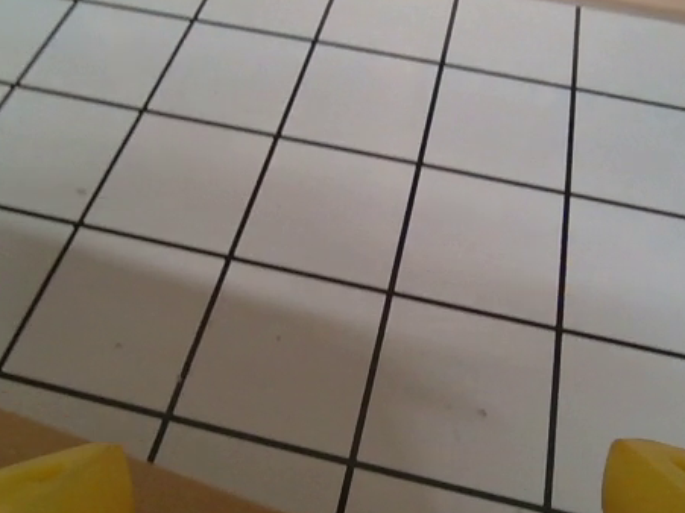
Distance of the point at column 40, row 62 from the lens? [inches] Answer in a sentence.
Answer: From the viewpoint of this photo, the point at column 40, row 62 is 17.7 in away.
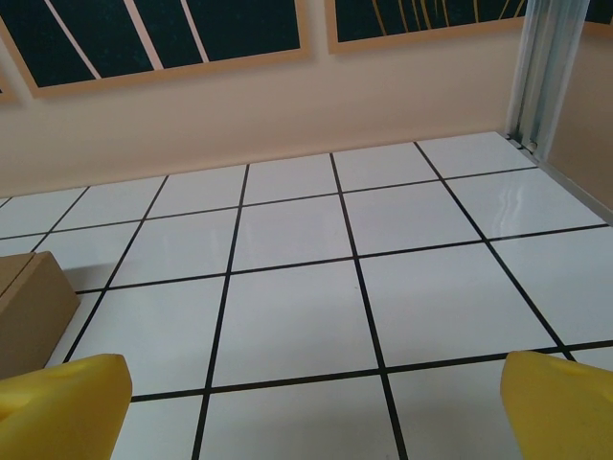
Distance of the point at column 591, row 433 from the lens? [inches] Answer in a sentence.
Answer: From the viewpoint of this photo, the point at column 591, row 433 is 2.6 in away.
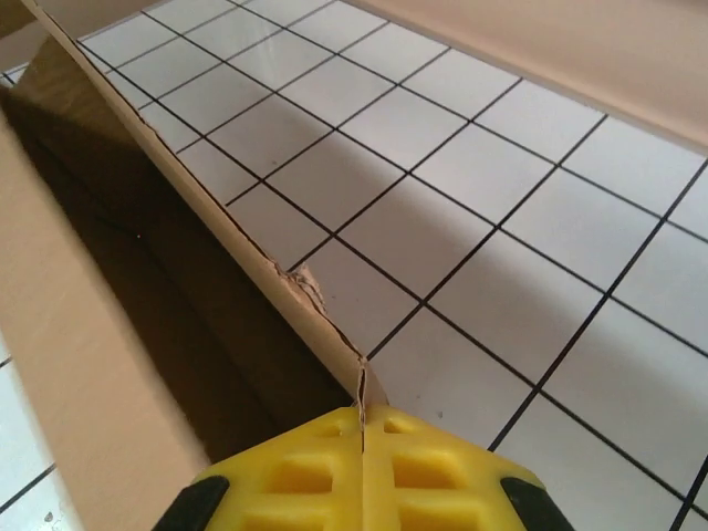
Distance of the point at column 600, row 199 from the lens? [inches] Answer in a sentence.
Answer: From the viewpoint of this photo, the point at column 600, row 199 is 15.2 in away.
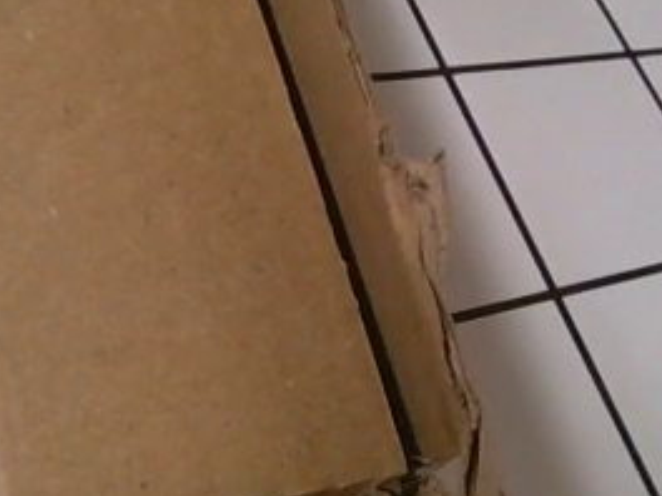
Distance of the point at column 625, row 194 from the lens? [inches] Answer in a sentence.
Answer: From the viewpoint of this photo, the point at column 625, row 194 is 15.2 in away.
